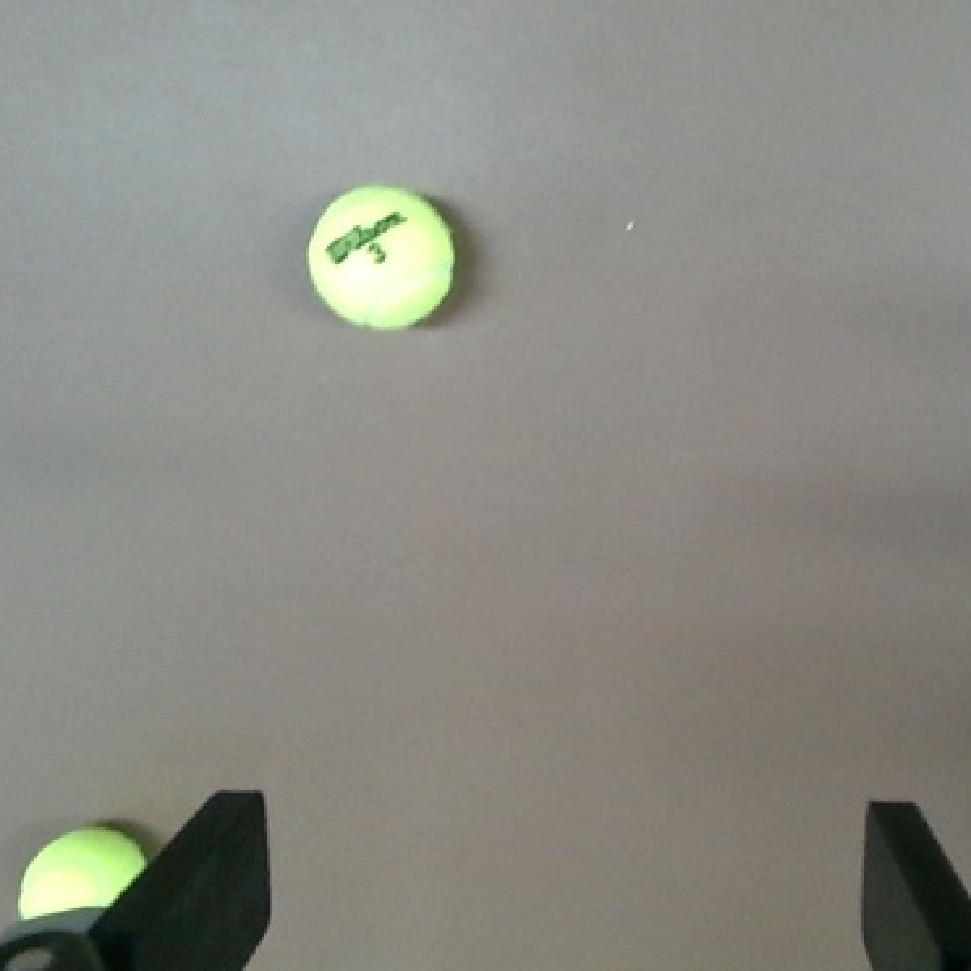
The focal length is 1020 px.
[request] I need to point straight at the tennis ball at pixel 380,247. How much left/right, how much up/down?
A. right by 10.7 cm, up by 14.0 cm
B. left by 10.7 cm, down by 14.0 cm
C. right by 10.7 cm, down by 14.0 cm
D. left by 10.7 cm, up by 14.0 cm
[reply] D
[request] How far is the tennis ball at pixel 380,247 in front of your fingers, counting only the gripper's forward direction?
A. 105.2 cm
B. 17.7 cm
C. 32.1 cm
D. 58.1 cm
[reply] C
